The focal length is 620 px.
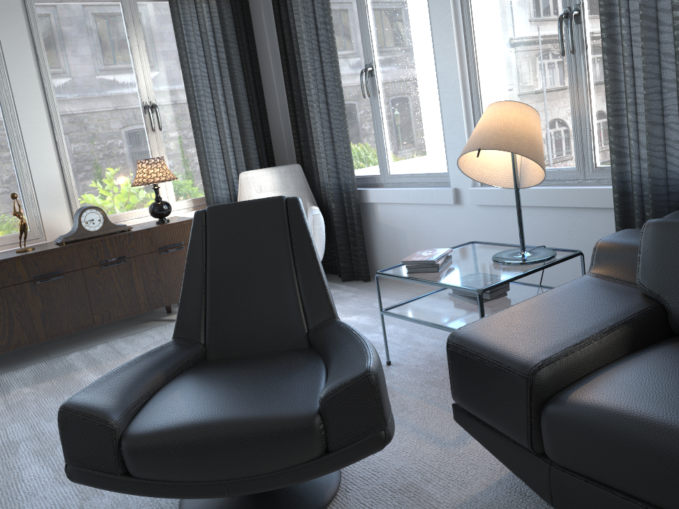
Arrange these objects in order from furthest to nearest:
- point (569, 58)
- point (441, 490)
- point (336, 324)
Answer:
point (569, 58) > point (336, 324) > point (441, 490)

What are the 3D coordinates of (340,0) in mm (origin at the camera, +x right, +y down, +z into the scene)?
(9, -1605, 3851)

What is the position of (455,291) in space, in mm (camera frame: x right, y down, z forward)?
(487, 156, 2604)

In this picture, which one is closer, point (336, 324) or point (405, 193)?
point (336, 324)

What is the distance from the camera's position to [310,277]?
2.01 meters

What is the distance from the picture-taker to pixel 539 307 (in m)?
1.77

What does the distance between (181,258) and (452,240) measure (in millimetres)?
1612

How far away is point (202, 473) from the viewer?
152 cm

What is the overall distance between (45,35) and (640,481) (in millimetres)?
3825

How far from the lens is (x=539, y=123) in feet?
7.31

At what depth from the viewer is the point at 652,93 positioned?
222 cm

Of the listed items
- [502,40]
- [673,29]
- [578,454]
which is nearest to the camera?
[578,454]

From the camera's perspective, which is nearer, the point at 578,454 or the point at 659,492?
the point at 659,492

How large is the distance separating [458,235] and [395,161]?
685mm

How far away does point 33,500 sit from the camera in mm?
1990

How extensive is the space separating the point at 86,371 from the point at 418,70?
7.84 feet

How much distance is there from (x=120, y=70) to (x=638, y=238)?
129 inches

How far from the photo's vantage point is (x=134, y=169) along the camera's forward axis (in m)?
4.04

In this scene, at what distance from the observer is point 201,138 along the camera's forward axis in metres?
4.10

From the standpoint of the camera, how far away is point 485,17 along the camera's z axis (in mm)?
2971

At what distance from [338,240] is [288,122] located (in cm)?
109

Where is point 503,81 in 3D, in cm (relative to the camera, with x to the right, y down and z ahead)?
(80, -84, 297)

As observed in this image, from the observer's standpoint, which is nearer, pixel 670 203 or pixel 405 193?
pixel 670 203
